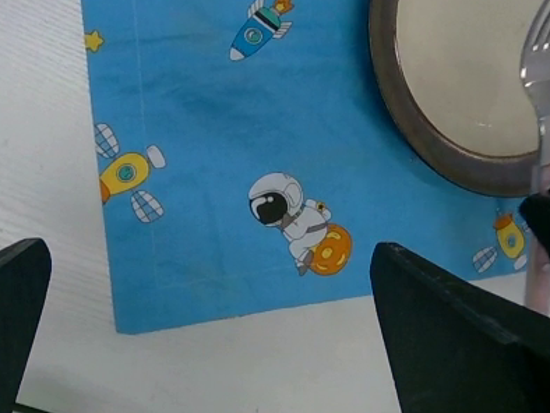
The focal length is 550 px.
The approach-axis offset between the TCP and the plate at (390, 13) is 21.6 cm.
Measured left/right from the fingertips, the plate at (390, 13) sits 10.3 cm to the right.
